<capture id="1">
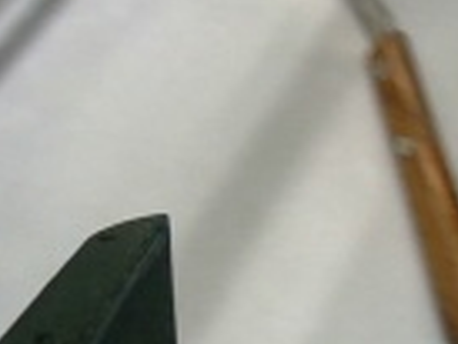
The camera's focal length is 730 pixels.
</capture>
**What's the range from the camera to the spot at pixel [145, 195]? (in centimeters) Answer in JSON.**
{"answer_cm": 21.3}

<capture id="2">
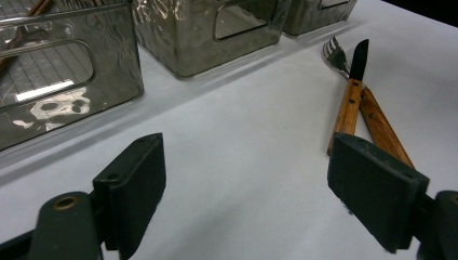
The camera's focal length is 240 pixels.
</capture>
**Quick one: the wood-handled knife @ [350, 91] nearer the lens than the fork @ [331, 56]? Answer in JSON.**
{"answer": true}

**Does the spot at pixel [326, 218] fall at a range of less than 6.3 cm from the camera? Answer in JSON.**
{"answer": false}

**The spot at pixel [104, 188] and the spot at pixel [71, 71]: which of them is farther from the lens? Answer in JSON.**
{"answer": "spot at pixel [71, 71]"}

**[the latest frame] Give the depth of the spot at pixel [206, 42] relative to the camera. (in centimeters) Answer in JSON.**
{"answer_cm": 20.6}

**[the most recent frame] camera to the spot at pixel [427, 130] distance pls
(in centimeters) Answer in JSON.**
{"answer_cm": 21.8}

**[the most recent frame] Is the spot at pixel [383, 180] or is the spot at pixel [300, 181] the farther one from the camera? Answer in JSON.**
{"answer": "spot at pixel [300, 181]"}

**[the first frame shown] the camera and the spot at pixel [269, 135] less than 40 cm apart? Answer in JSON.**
{"answer": true}

